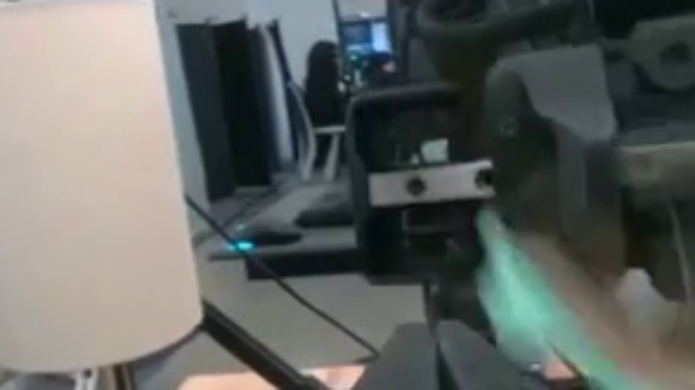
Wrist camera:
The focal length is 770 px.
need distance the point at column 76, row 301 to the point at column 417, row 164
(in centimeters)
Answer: 37.0
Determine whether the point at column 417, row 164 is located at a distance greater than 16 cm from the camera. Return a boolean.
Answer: true
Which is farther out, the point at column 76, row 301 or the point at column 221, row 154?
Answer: point at column 221, row 154
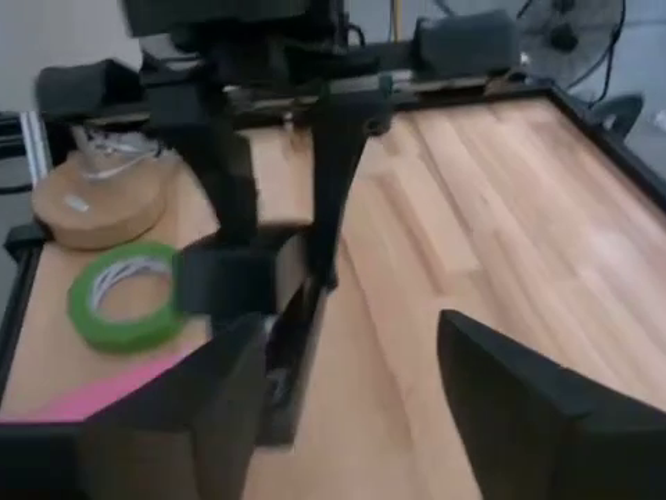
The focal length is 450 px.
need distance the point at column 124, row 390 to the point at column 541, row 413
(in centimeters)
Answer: 31.9
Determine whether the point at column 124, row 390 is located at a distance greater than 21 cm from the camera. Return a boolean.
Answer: true
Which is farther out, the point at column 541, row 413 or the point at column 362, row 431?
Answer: point at column 362, row 431
